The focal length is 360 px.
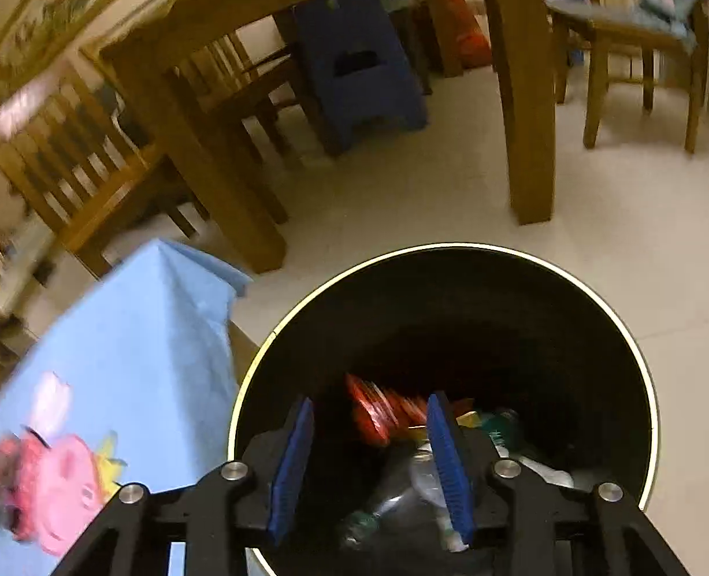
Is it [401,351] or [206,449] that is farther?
[401,351]

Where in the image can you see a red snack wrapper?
(375, 412)

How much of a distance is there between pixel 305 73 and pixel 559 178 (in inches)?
36.38

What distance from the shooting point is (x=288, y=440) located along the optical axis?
0.285 ft

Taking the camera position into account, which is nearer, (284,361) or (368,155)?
(284,361)

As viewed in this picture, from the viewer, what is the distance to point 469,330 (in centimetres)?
27.4

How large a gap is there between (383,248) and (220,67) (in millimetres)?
1125

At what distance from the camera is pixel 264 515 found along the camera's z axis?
6.1 centimetres

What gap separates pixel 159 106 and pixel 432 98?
1243 millimetres

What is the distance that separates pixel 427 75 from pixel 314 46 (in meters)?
0.70

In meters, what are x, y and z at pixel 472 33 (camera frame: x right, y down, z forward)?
(0.606, -1.364, 1.452)

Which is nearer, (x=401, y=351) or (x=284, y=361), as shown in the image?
(x=284, y=361)

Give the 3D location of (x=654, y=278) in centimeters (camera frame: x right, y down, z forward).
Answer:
(66.7, -3.4, 58.2)

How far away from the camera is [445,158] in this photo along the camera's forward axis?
3.609ft

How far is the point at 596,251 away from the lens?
0.68 m

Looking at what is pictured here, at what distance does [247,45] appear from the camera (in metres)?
1.59

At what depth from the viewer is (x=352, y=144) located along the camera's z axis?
134.8 centimetres

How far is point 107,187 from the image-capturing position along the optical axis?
2.696 ft
